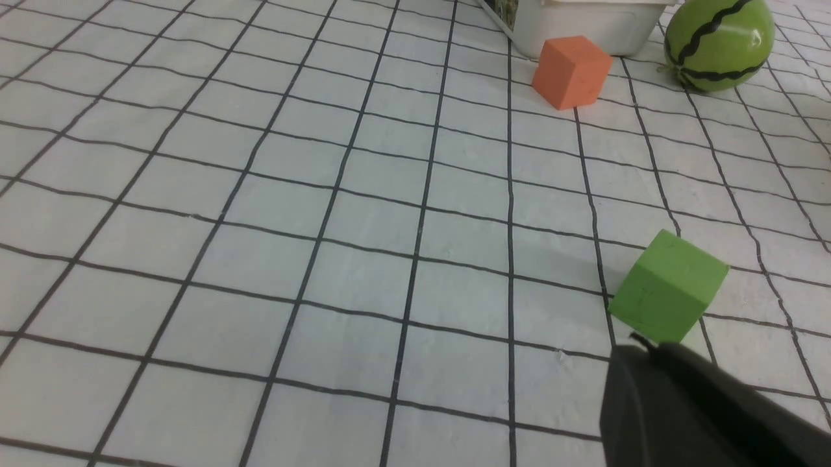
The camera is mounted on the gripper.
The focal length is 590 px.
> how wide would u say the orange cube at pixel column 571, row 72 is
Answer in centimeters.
roughly 4.7 centimeters
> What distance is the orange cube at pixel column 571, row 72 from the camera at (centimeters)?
roughly 38.0 centimeters
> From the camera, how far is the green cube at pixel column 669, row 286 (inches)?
roughly 10.0 inches
